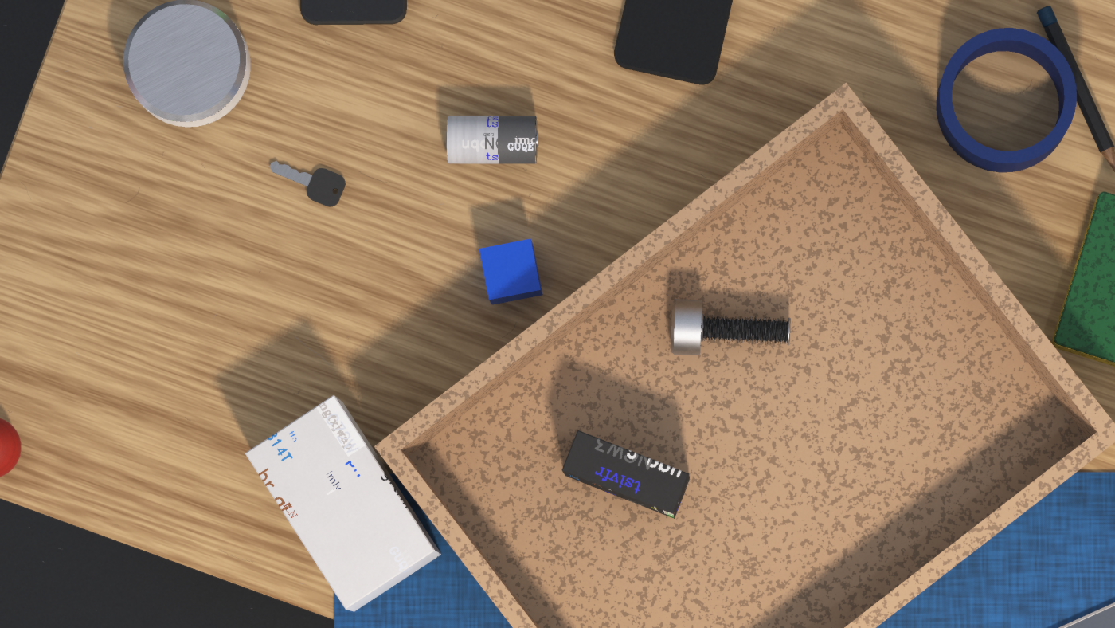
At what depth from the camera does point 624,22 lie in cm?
294.8

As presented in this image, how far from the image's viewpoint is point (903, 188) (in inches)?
112.93

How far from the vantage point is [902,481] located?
9.558ft

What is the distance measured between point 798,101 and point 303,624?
827mm

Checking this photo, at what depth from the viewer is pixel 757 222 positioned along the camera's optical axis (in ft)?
9.63

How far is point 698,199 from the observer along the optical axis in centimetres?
286.5

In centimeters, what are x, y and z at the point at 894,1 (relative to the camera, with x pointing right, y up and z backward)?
(23.3, 21.6, -295.1)

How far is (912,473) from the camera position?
2.91m

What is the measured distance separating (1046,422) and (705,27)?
35.8cm

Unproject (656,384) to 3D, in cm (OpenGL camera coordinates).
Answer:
(6.8, -4.8, -292.6)

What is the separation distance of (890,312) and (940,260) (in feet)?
0.16

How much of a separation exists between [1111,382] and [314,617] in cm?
88.9

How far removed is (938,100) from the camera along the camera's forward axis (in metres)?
2.91

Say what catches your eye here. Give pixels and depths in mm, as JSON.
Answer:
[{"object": "battery", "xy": [492, 139], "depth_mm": 2919}]

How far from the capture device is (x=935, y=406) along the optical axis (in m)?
2.92
